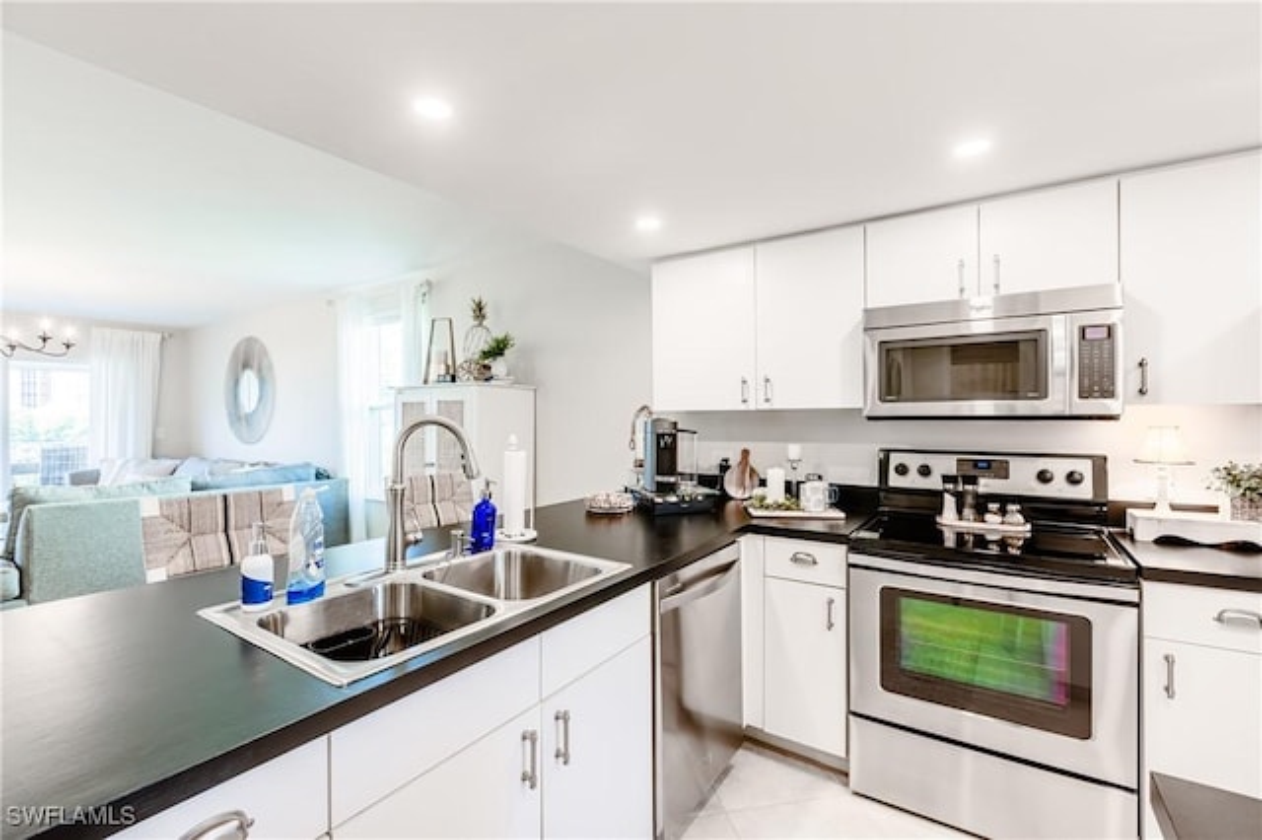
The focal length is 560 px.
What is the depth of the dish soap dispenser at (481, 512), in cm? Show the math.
Edges: (486, 480), (481, 552)
Real span ~ 22.1 cm
Apparent span = sqrt((486 - 481)**2 + (552 - 480)**2) = 72 px
Depth = focal length * real span / apparent span = 560 * 22.1 / 72 = 171.9 cm
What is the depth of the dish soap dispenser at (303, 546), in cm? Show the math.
Edges: (310, 487), (305, 603)
Real span ~ 25.8 cm
Apparent span = sqrt((310 - 305)**2 + (603 - 487)**2) = 116 px
Depth = focal length * real span / apparent span = 560 * 25.8 / 116 = 124.6 cm
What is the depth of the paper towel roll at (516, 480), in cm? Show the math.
Edges: (515, 434), (514, 539)
Real span ~ 35.4 cm
Apparent span = sqrt((515 - 514)**2 + (539 - 434)**2) = 105 px
Depth = focal length * real span / apparent span = 560 * 35.4 / 105 = 188.8 cm
